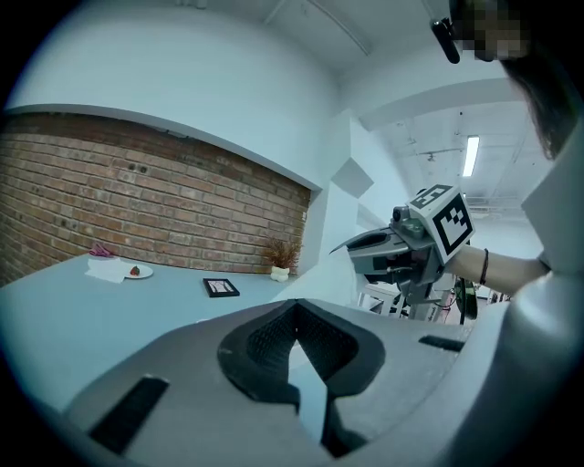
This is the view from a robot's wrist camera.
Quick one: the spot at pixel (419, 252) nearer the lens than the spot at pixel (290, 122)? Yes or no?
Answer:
yes
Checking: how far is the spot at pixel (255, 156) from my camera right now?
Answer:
0.701 metres
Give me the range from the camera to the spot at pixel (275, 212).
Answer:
0.912 metres
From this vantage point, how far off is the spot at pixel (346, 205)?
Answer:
1.056 metres
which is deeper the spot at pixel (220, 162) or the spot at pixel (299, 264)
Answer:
the spot at pixel (299, 264)
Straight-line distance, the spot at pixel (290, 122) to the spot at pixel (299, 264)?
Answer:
1.013 metres
